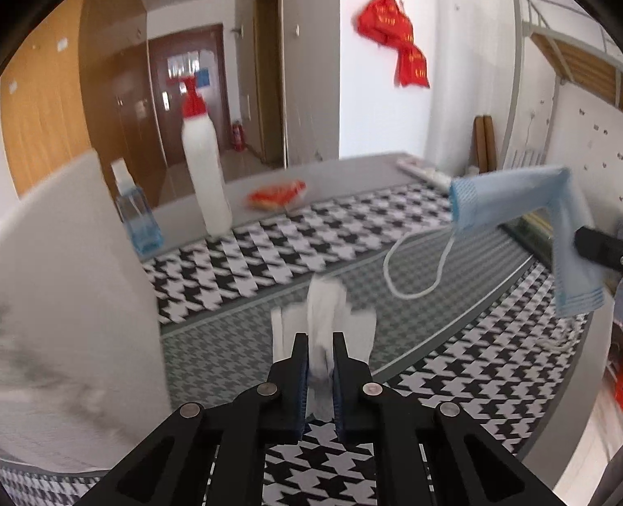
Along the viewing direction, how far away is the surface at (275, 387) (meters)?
~0.074 metres

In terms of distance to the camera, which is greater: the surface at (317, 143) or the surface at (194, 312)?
the surface at (317, 143)

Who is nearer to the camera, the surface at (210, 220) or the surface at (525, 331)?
the surface at (525, 331)

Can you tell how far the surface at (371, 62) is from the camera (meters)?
~1.048 metres

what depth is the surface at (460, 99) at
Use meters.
~1.402 metres

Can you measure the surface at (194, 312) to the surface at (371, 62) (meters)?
~1.441 metres

